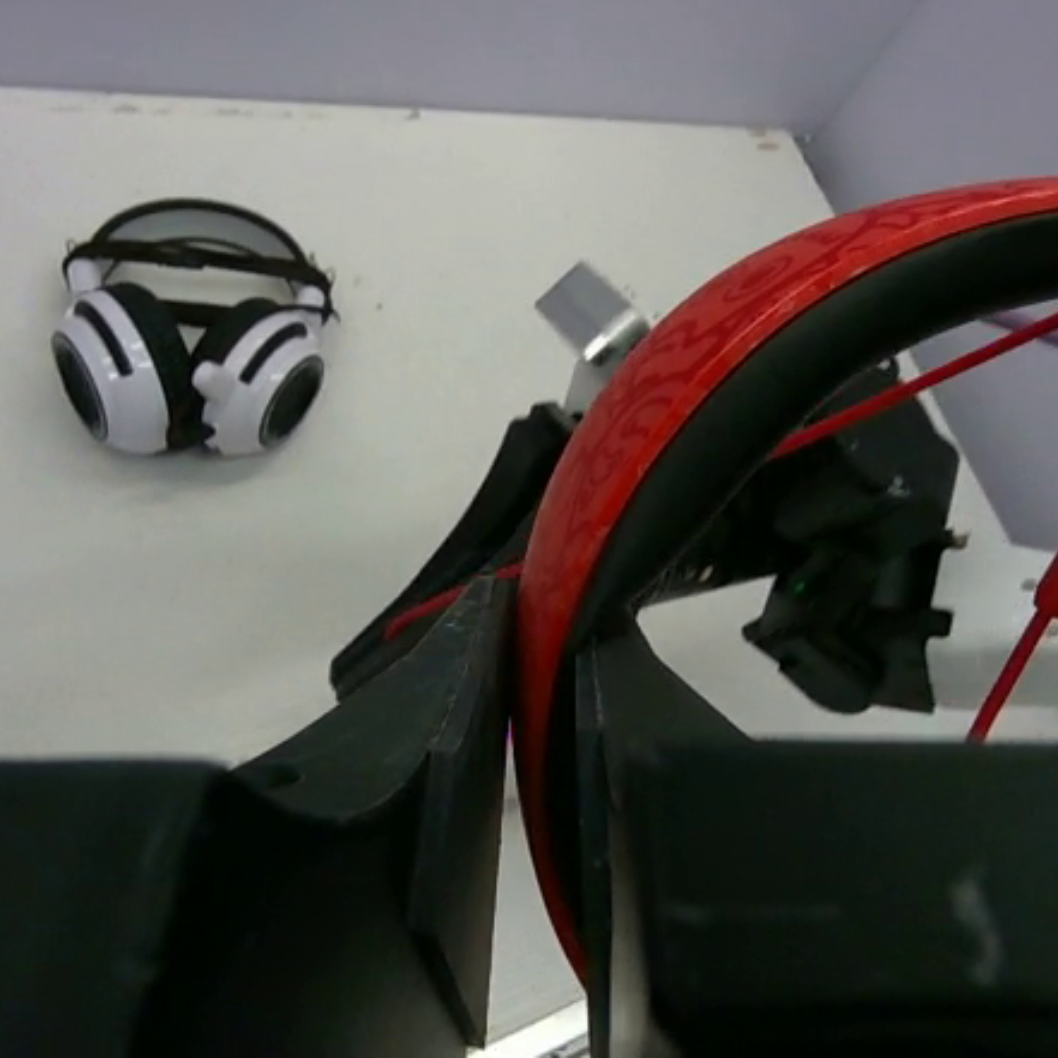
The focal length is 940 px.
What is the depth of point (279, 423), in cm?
57.4
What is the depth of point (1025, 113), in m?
0.854
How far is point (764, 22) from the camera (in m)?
0.874
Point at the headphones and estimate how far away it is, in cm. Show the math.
Location: (229, 397)
Opposite edges: (61, 323), (318, 330)
Size in the image = √((318 − 61)² + (330 − 323)²) = 257 px
True size ≈ 14.1 cm
Depth = focal length × true size / size in the image = 940 × 14.1 / 257 = 51.6 cm
